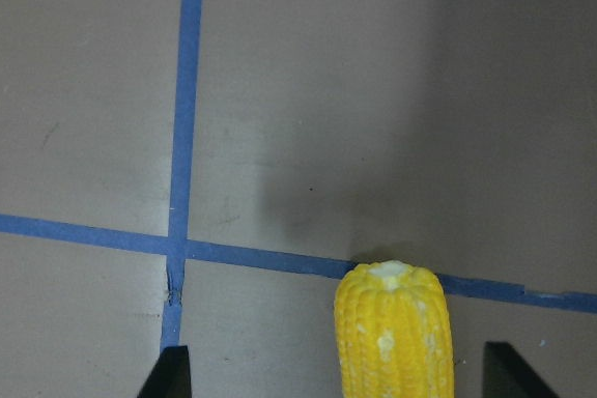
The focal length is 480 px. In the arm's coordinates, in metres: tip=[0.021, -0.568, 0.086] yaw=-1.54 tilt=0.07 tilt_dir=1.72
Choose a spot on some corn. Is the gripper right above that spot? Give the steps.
Corn: at (390, 306)
Spot straight below the gripper: (332, 298)
Error right in the image ≈ 0.024 m
Error up in the image ≈ 0.002 m
Image right, in the arm's axes = (cos(yaw), sin(yaw)) = (cos(-1.54), sin(-1.54)) = (0.031, -1.000)
Image up, in the arm's axes = (-sin(yaw), cos(yaw)) = (1.000, 0.031)
Move = error right × image right + error up × image up = 0.024 × (0.031, -1.000) + 0.002 × (1.000, 0.031) = (0.003, -0.024) m
Target = tip + move = (0.021, -0.568) + (0.003, -0.024) = (0.024, -0.592) m
Distance to move = √(0.003² + (-0.024)²) = 0.024 m
Lined up (within 0.02 m)? 0.024 ≥ 0.02, so no
